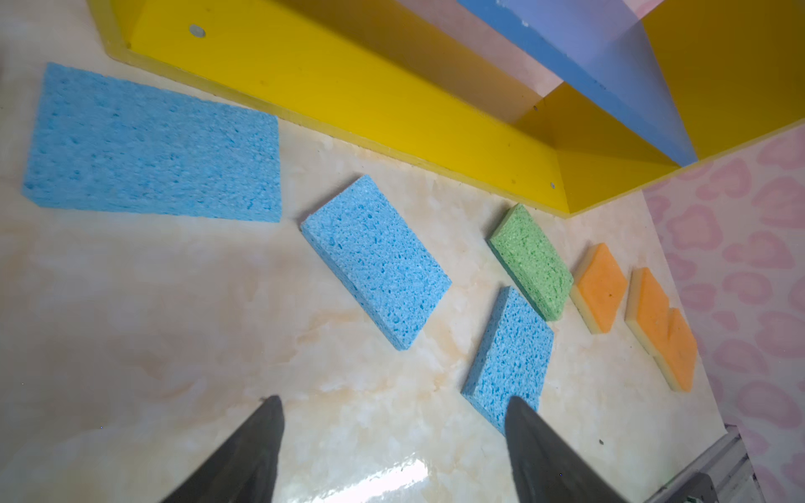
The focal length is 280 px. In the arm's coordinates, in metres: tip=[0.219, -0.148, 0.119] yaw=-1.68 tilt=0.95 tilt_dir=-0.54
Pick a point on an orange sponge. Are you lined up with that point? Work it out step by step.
Orange sponge: at (599, 280)
Spot straight below the gripper: (303, 391)
Offset right in the image ~ 0.375 m
Offset up in the image ~ 0.112 m
Image right, in the arm's axes = (cos(yaw), sin(yaw)) = (cos(-1.68), sin(-1.68)) = (-0.109, -0.994)
Image up, in the arm's axes = (-sin(yaw), cos(yaw)) = (0.994, -0.109)
Move = offset right * image right + offset up * image up = 0.375 * (-0.109, -0.994) + 0.112 * (0.994, -0.109) = (0.070, -0.385) m
Target = tip + move = (0.219, -0.148) + (0.070, -0.385) = (0.289, -0.533) m
Length of the move = sqrt(0.070**2 + (-0.385)**2) = 0.391 m
Lined up (within 0.02 m)? 0.391 >= 0.02, so no
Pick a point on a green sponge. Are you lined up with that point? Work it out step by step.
Green sponge: at (524, 250)
Spot straight below the gripper: (303, 391)
Offset right in the image ~ 0.223 m
Offset up in the image ~ 0.124 m
Image right, in the arm's axes = (cos(yaw), sin(yaw)) = (cos(-1.68), sin(-1.68)) = (-0.109, -0.994)
Image up, in the arm's axes = (-sin(yaw), cos(yaw)) = (0.994, -0.109)
Move = offset right * image right + offset up * image up = 0.223 * (-0.109, -0.994) + 0.124 * (0.994, -0.109) = (0.099, -0.235) m
Target = tip + move = (0.219, -0.148) + (0.099, -0.235) = (0.318, -0.383) m
Length of the move = sqrt(0.099**2 + (-0.235)**2) = 0.255 m
Lined up (within 0.02 m)? 0.255 >= 0.02, so no
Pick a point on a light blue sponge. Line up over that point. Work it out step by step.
Light blue sponge: at (510, 365)
Spot straight below the gripper: (303, 391)
Offset right in the image ~ 0.185 m
Offset up in the image ~ 0.013 m
Image right, in the arm's axes = (cos(yaw), sin(yaw)) = (cos(-1.68), sin(-1.68)) = (-0.109, -0.994)
Image up, in the arm's axes = (-sin(yaw), cos(yaw)) = (0.994, -0.109)
Move = offset right * image right + offset up * image up = 0.185 * (-0.109, -0.994) + 0.013 * (0.994, -0.109) = (-0.007, -0.185) m
Target = tip + move = (0.219, -0.148) + (-0.007, -0.185) = (0.212, -0.333) m
Length of the move = sqrt((-0.007)**2 + (-0.185)**2) = 0.185 m
Lined up before moving (within 0.02 m)? 0.185 >= 0.02, so no
